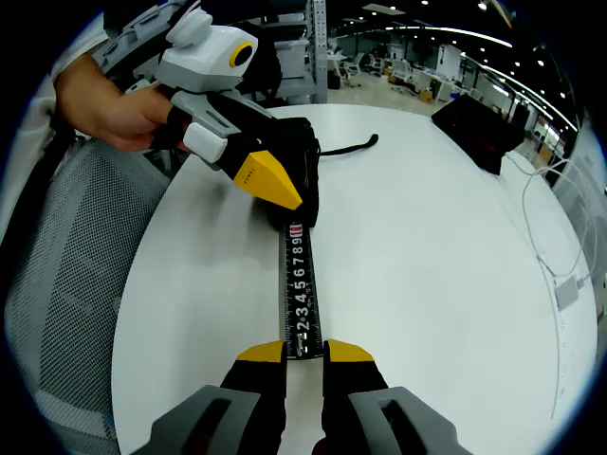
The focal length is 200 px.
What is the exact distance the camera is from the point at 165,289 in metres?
0.155

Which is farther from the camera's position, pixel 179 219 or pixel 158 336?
pixel 179 219

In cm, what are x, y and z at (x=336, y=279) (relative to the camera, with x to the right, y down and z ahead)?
(2.4, 3.1, 15.8)

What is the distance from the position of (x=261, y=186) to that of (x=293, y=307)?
0.083 m

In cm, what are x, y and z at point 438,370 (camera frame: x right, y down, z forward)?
(10.4, 10.2, 10.8)

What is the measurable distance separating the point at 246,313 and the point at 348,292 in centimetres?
8.2

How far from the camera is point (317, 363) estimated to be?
12.2cm

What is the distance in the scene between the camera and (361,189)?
0.217m

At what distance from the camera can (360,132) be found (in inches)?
11.95

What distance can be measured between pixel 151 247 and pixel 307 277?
19.0cm

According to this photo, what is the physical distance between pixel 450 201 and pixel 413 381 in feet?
0.694

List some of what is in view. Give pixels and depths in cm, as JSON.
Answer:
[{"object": "blade", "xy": [297, 275], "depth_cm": 13.3}]

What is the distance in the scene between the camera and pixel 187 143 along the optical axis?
0.369 feet

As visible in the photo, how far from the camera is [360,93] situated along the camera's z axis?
2426 millimetres

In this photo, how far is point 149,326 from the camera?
13.3cm

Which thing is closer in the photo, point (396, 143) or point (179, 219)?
point (179, 219)

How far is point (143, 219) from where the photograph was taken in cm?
21.9

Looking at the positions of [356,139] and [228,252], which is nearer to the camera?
[228,252]
